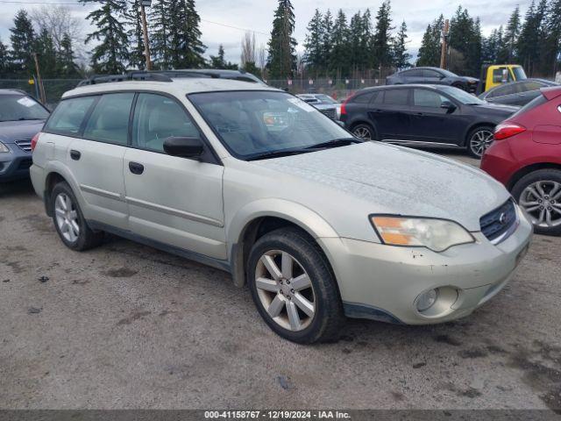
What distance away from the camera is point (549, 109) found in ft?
15.7

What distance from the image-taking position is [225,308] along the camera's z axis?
3.52 m

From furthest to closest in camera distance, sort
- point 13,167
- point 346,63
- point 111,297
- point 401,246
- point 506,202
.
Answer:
1. point 346,63
2. point 13,167
3. point 111,297
4. point 506,202
5. point 401,246

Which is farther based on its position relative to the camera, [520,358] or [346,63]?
[346,63]

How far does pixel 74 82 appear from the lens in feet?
78.7

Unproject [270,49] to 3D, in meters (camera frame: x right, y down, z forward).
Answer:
(-1.51, -24.14, 69.69)

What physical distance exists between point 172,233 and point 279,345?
1.25m

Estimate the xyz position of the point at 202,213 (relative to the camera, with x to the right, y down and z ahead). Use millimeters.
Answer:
(-564, 22, 3338)

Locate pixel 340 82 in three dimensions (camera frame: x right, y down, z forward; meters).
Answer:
(5.99, -12.73, 46.34)

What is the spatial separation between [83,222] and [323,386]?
3.08 meters

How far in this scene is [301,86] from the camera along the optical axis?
142ft

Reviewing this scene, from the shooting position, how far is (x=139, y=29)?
47.0m

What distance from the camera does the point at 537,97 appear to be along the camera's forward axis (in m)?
5.11

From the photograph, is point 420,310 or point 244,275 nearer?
point 420,310

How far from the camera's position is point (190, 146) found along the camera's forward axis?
10.4ft

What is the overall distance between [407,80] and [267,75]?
4813 cm

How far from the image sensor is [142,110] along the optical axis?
390 centimetres

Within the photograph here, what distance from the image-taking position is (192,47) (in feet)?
155

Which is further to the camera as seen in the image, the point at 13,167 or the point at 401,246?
the point at 13,167

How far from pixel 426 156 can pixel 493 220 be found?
40.6 inches

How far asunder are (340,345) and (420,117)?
305 inches

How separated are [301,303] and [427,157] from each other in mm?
1690

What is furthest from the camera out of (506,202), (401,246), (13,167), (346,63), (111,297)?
(346,63)
